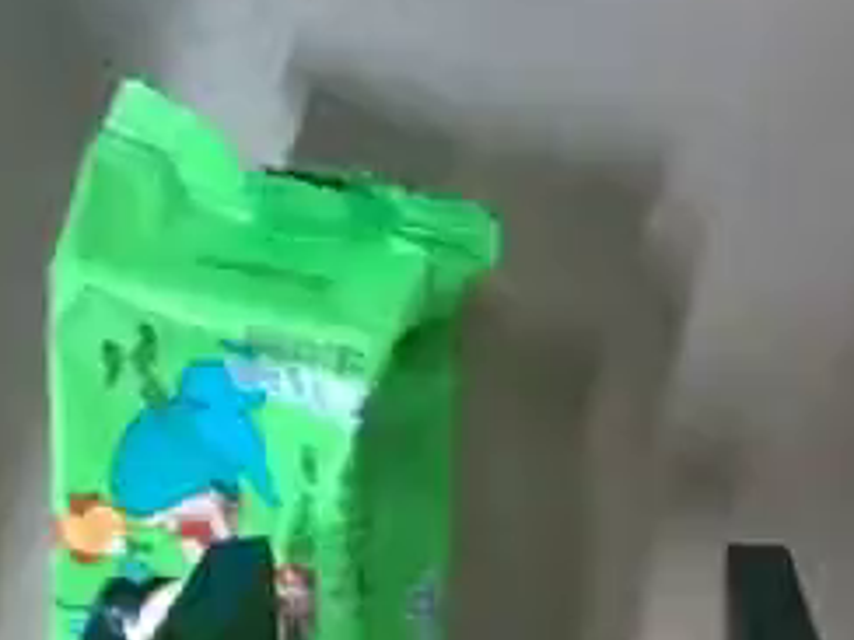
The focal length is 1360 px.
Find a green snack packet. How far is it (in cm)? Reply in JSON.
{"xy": [250, 323], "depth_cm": 15.5}
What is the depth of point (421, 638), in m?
0.179
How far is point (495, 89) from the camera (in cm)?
18.2
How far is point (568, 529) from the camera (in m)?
0.183
